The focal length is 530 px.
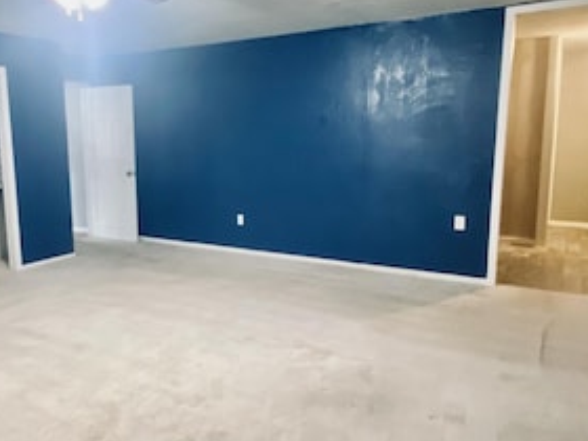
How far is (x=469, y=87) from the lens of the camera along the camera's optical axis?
4810 mm

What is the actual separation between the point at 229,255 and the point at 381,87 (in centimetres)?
234

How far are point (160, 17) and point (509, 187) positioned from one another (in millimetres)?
4529

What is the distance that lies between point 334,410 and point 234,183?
3563 mm

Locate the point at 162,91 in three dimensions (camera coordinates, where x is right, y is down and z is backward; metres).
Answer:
(-1.59, -1.51, -6.08)

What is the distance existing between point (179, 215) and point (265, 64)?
6.62ft

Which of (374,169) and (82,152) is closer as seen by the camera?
(374,169)

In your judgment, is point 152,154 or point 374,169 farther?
point 152,154

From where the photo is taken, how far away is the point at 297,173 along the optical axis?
5562 mm

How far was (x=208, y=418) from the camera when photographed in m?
2.53

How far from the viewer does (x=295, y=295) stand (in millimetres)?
4520

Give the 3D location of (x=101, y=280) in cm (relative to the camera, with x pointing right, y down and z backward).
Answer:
(-184, 56, -478)

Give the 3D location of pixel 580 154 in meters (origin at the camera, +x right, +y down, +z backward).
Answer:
(3.57, -0.86, -7.68)

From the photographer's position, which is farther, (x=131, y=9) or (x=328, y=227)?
(x=328, y=227)

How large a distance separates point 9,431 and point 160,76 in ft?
15.2

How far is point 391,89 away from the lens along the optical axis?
5080 mm

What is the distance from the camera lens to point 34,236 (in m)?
5.23

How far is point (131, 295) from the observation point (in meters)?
4.37

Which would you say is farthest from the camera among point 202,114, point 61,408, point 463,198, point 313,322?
point 202,114

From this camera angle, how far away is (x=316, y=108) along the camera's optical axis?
5.38 meters

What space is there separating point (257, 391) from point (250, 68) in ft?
12.3

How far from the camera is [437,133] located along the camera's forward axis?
497cm

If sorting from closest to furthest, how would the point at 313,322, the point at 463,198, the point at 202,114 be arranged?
1. the point at 313,322
2. the point at 463,198
3. the point at 202,114
